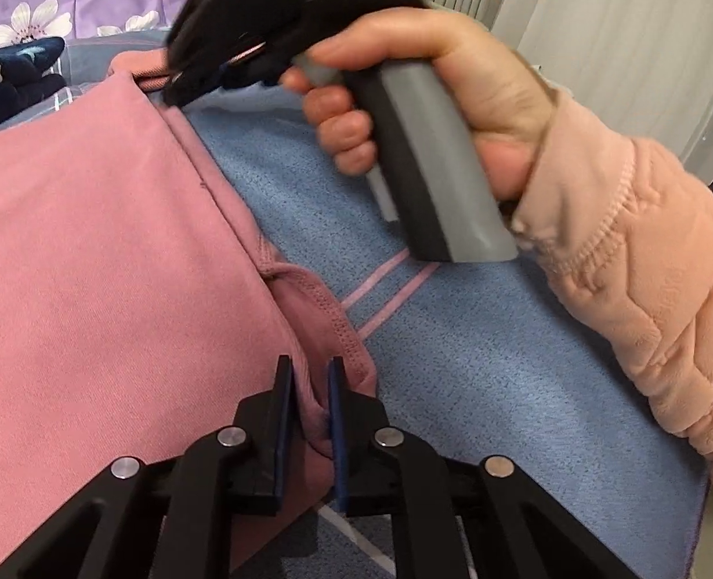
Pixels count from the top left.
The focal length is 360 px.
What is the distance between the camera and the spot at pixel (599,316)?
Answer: About 5.2 in from the camera.
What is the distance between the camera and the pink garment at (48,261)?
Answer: About 3.8 in from the camera.
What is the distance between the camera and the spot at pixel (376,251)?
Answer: About 6.4 in from the camera.
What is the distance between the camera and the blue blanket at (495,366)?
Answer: About 5.6 in from the camera.
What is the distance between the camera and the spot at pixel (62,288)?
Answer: About 3.7 in from the camera.
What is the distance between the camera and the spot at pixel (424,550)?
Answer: About 1.8 in from the camera.
